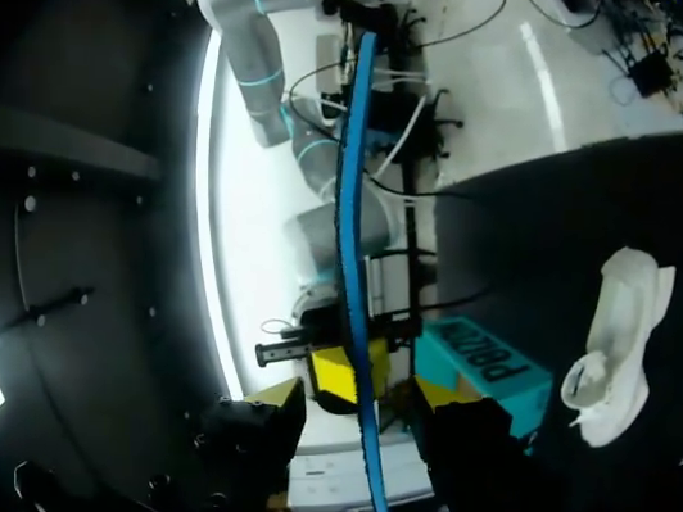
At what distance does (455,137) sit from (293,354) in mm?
2325

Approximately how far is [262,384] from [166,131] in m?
3.550

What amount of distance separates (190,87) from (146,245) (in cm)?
197.7

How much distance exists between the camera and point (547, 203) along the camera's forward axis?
1.233 feet

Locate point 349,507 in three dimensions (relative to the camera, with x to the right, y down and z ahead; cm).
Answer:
(2.9, 267.6, 196.5)

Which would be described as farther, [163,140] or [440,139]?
[163,140]

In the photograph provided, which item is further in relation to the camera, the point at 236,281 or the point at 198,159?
the point at 236,281

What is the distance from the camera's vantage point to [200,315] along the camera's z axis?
284.4 centimetres

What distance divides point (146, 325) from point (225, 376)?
1.176 m

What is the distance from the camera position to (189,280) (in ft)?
9.103

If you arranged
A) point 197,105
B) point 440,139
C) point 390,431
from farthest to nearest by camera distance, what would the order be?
point 390,431 > point 197,105 > point 440,139

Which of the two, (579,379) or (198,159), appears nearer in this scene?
(579,379)

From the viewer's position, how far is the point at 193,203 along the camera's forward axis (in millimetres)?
2628

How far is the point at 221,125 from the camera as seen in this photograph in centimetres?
295.3

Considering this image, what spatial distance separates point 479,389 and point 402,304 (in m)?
2.936

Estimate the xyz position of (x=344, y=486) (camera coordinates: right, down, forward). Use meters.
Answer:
(-0.017, 2.588, 2.236)

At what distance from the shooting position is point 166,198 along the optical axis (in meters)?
2.632

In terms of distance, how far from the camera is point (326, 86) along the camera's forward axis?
2.942 meters

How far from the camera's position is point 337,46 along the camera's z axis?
9.395 ft

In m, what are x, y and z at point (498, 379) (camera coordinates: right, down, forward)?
(0.282, 0.218, 0.391)

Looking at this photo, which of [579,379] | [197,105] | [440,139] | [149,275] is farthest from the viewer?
[149,275]

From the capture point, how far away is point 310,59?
2893 millimetres

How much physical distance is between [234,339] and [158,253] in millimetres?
1481
